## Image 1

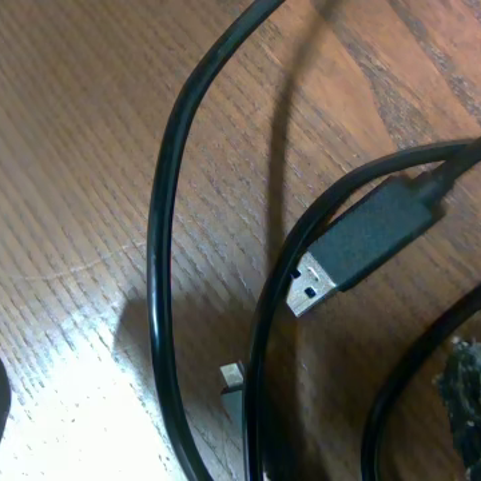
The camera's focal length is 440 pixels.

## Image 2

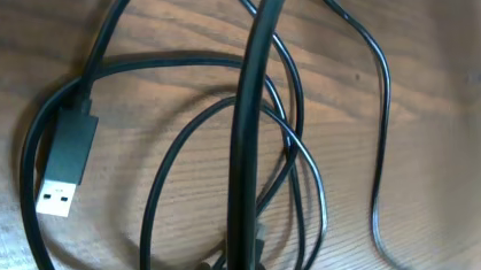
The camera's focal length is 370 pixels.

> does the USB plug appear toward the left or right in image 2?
Left.
